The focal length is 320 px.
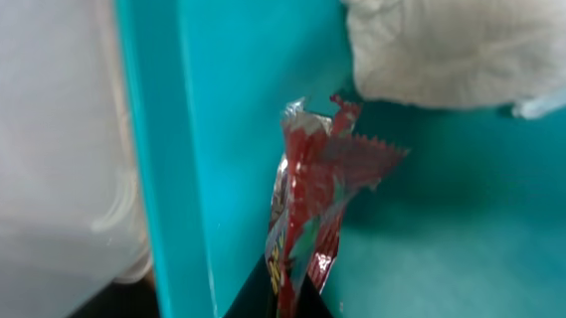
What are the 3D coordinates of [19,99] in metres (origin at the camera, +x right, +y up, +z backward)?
(-0.126, 0.028, -0.152)

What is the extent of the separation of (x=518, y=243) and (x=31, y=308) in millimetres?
246

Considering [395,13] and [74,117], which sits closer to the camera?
[395,13]

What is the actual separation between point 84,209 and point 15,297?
9.7cm

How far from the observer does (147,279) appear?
142 millimetres

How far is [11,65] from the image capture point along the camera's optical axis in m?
0.148

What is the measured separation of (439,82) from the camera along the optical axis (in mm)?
85

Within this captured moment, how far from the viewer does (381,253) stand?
10.8cm

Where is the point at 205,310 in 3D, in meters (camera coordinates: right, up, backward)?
(-0.034, -0.066, -0.140)

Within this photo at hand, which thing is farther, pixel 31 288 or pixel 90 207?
pixel 31 288

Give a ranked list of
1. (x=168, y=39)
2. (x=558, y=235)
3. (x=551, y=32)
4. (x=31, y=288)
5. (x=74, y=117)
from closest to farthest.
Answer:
(x=551, y=32) < (x=558, y=235) < (x=168, y=39) < (x=74, y=117) < (x=31, y=288)

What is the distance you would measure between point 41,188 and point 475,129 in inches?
7.57

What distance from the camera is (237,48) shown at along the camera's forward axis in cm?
10.8

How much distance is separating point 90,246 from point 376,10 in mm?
164

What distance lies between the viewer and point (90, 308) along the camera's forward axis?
13.3cm

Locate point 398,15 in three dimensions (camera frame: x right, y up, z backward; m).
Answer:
(0.030, 0.038, -0.085)

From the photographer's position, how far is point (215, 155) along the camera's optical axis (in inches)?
4.80

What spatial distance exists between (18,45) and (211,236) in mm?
123

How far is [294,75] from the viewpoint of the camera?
10.3 cm

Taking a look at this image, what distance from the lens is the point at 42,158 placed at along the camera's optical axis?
6.16 inches

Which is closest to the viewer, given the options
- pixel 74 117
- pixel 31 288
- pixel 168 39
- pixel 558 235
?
pixel 558 235

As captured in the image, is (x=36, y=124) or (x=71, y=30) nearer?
(x=71, y=30)

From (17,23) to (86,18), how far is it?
4.3 centimetres
